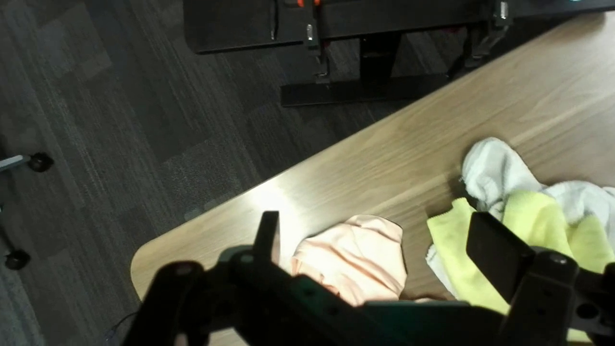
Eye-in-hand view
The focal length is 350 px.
How far into the scene is the yellow cloth seen at <536, 216>, counting from the camera (mm)? Just the number. 434
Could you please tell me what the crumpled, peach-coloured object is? It is a piece of crumpled peach cloth.
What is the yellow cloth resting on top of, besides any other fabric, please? The wooden table
Estimate depth: the crumpled peach cloth seen at <358, 254>. Measure in mm. Just the number. 489
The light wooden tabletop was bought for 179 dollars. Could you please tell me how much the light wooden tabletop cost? 179 dollars
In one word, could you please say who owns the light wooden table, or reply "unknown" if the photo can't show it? Unknown
How much depth separates the spot at <523, 257> from the spot seen at <497, 170> (mm)? Just the number. 344
